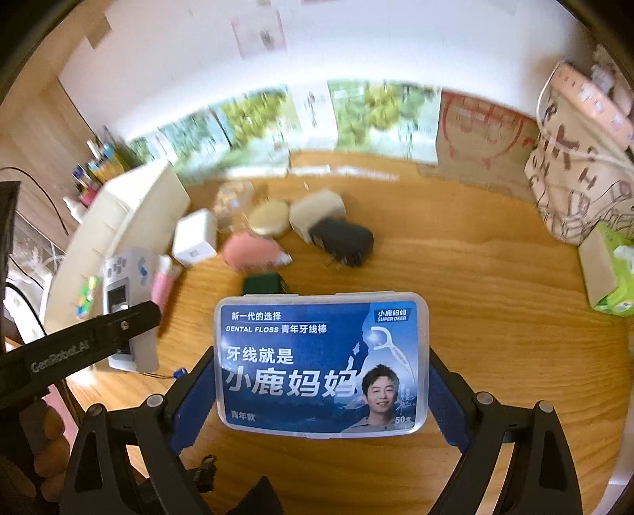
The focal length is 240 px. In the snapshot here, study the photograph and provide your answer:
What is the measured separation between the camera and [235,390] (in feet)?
0.29

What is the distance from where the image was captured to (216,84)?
274mm

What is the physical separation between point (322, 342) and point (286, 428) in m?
0.04

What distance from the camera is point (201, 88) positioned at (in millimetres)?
279

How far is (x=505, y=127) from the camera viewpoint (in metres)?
0.23

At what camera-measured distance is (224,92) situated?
289 millimetres

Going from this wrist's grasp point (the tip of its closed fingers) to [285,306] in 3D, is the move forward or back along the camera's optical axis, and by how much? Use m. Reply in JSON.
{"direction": "back", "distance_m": 0.037}

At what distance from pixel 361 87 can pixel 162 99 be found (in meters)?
0.37

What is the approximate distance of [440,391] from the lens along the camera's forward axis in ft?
0.25

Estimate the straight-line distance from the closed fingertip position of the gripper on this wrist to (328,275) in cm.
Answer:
12.3

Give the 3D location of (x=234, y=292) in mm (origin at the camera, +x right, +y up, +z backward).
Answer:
(-95, -13, -256)

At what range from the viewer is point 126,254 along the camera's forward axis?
0.13m

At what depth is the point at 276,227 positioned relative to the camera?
10.49 inches

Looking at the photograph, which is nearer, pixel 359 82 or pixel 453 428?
pixel 453 428

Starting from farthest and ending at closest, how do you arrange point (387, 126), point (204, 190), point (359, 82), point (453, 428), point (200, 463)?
point (204, 190)
point (387, 126)
point (359, 82)
point (200, 463)
point (453, 428)

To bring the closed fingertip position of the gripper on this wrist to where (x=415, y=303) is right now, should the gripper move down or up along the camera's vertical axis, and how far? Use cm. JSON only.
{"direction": "up", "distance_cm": 2.8}

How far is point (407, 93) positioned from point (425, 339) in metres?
0.33

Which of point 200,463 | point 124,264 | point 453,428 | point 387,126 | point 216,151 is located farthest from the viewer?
point 216,151

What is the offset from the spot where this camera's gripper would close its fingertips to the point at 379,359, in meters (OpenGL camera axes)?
(0.020, 0.007, 0.044)

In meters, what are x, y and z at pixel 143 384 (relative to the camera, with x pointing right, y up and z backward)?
(-0.221, -0.130, -0.224)

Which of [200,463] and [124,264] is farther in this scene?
[200,463]

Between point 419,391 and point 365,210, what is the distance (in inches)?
8.97

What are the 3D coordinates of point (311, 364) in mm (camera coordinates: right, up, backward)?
(-4, -31, -87)

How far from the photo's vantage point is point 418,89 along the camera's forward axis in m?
0.23

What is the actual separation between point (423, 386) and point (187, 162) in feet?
1.80

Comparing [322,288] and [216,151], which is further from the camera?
[216,151]

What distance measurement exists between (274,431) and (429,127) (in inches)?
15.42
